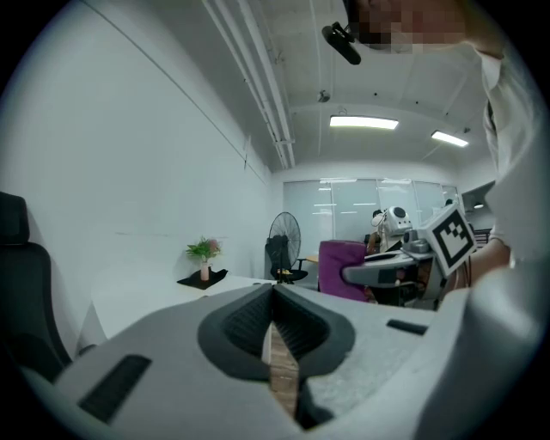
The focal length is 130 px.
<question>Does the point at (216, 108) or the point at (351, 278) sit farther from the camera?</question>
<answer>point at (216, 108)</answer>
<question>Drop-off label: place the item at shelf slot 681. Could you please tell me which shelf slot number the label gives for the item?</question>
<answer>Shelf slot 681.</answer>
<question>What's the depth to the point @ (333, 259) in cm? Digits only.</question>
<answer>18.6</answer>
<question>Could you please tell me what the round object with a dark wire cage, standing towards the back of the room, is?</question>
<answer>It is a large black fan.</answer>
<question>Please estimate how far the point @ (333, 259) lies from the point at (357, 174). Give it in cm. Digits only.</question>
<answer>323.0</answer>
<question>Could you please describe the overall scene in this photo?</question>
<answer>This is a wide-angle view of a bright, white-walled office or lab, with gripper jaws in the foreground. A small plant in a vase stands on a white surface to the left, with a large fan and chairs further back. On the right, a person in a light top is partly in view near some robotic equipment bearing a black-and-white square marker.</answer>
<question>Please report the distance between the lens and the point at (348, 229). Give it in cm. Digits only.</question>
<answer>261.1</answer>
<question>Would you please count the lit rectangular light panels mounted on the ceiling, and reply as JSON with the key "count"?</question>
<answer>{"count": 2}</answer>
